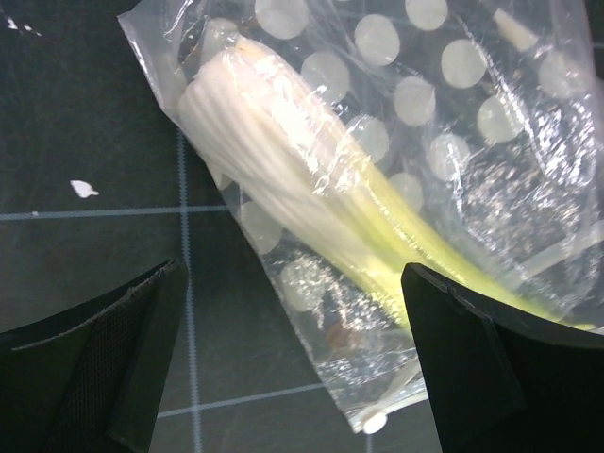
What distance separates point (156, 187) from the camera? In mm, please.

186mm

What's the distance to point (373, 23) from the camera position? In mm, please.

215mm

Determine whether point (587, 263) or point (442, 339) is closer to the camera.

Point (442, 339)

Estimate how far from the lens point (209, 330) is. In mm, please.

198mm

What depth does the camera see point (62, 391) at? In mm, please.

72mm

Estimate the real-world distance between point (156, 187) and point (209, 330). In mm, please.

80mm

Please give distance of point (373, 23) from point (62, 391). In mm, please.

226mm

